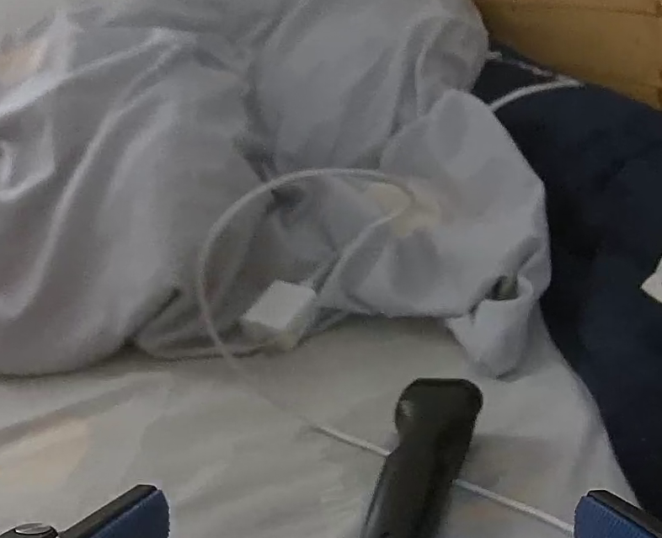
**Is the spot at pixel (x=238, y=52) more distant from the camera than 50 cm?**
Yes.

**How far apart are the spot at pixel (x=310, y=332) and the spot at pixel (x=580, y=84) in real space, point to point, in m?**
Approx. 0.419 m.

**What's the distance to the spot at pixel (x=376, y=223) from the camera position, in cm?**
Approx. 56.4 cm.

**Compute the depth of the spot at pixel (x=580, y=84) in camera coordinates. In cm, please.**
Approx. 66.7 cm.

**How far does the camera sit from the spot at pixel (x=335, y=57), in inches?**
Approx. 28.4 in.

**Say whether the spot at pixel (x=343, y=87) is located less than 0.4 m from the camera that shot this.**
No.

